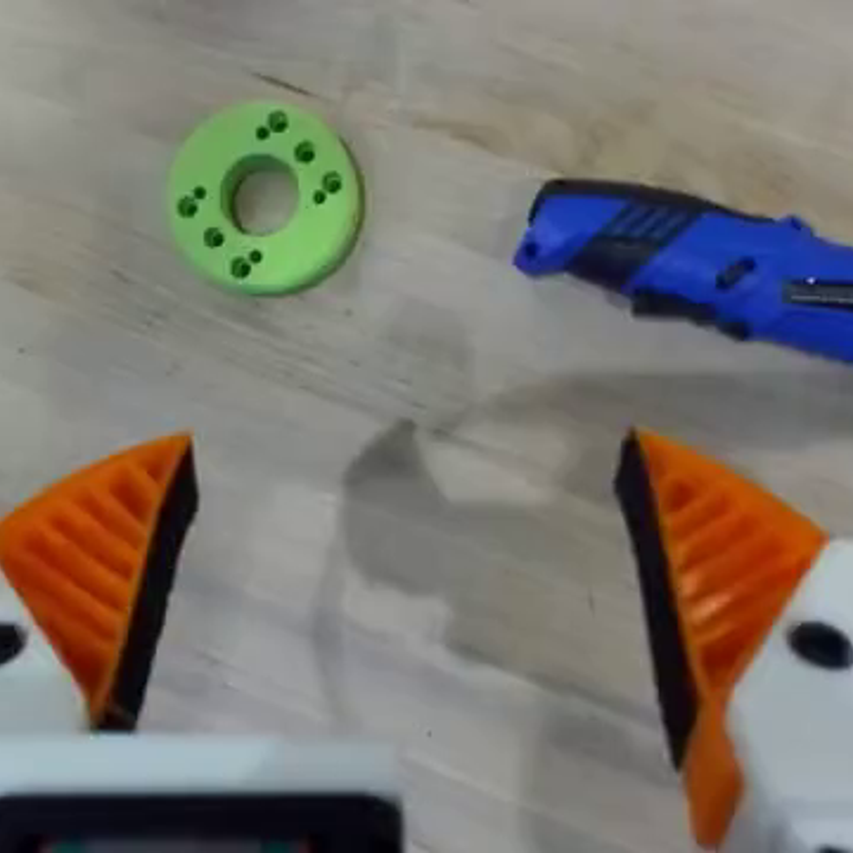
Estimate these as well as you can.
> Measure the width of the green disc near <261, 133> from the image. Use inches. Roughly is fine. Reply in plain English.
To fit around the green disc near <261, 133>, the fingers should spread 4 inches.
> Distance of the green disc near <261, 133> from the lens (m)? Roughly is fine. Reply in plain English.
Measured from the camera, the green disc near <261, 133> is 0.40 metres away.
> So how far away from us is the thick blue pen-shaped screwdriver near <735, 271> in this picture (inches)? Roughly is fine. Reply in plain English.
The estimated depth of the thick blue pen-shaped screwdriver near <735, 271> from the camera is 14 inches.
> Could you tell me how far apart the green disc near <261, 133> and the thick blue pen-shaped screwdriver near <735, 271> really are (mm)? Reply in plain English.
The straight-line distance between the green disc near <261, 133> and the thick blue pen-shaped screwdriver near <735, 271> is 218 millimetres.
